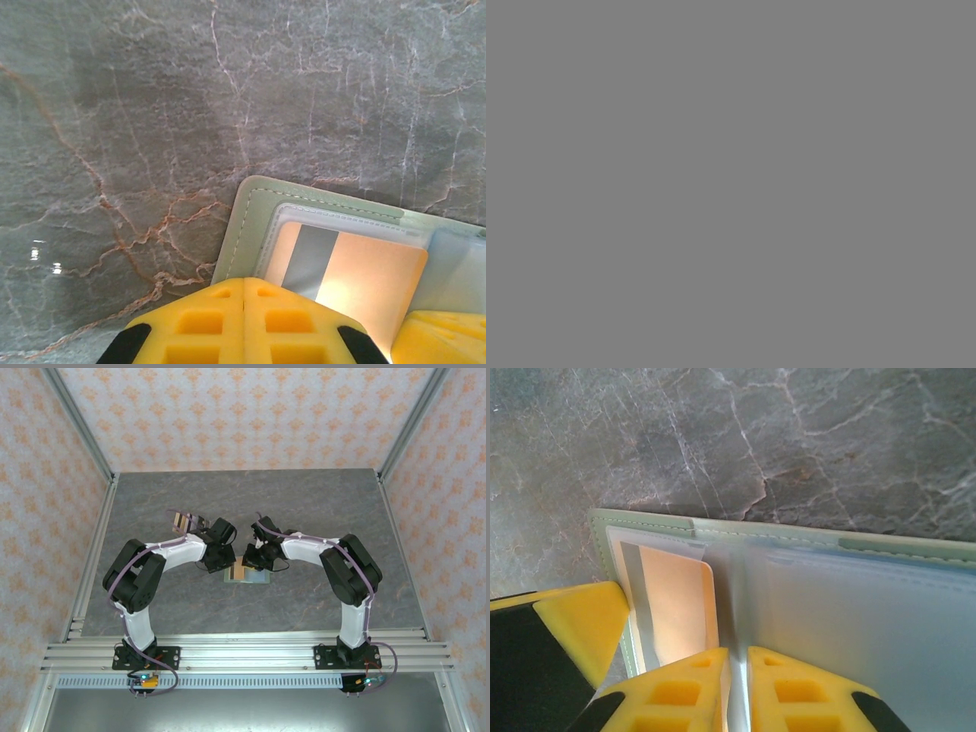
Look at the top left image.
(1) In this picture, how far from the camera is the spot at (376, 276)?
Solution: approx. 103 mm
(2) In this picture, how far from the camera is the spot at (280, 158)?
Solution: approx. 87 mm
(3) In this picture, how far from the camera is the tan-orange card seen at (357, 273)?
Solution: approx. 100 mm
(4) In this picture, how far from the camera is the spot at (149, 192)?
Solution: approx. 79 mm
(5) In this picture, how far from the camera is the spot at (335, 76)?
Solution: approx. 84 mm
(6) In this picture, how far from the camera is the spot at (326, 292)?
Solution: approx. 99 mm
